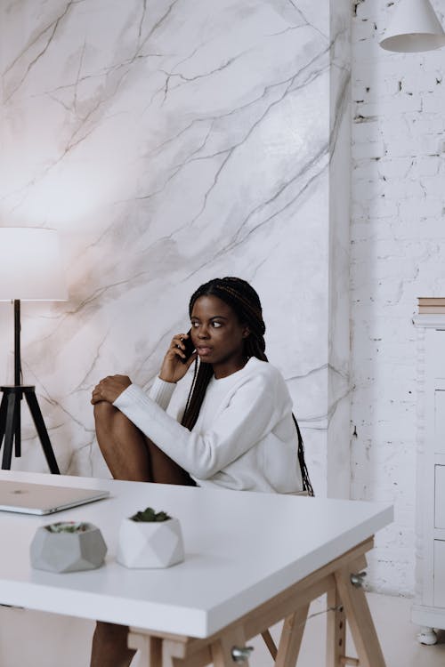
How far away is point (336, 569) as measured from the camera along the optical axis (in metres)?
1.45

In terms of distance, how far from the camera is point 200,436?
215 centimetres

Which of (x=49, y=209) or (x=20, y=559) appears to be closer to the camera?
(x=20, y=559)

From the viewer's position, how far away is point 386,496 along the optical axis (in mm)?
3305

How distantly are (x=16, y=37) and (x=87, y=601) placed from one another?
10.6 feet

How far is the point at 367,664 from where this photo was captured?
5.04 feet

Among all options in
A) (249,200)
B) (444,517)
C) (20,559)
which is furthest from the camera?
(249,200)

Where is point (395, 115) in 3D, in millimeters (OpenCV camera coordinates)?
(651, -822, 3262)

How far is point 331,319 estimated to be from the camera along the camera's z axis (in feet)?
10.3

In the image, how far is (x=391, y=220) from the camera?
328 centimetres

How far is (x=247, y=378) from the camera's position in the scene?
2191 millimetres

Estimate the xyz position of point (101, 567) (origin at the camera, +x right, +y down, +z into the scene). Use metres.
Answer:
(-0.17, 0.32, 1.18)

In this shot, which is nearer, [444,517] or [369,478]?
[444,517]

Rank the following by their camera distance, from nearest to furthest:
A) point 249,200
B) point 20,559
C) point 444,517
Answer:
point 20,559 < point 444,517 < point 249,200

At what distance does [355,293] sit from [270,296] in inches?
14.0

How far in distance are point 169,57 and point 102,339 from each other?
116 centimetres

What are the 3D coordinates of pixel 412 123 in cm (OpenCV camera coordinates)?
(71, -79, 324)

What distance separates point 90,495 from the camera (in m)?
1.66

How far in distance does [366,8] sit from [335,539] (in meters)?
2.51

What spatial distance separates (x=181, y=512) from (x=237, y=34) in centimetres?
226

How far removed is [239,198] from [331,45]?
64cm

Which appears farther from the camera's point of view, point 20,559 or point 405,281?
point 405,281

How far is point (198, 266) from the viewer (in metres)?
3.35
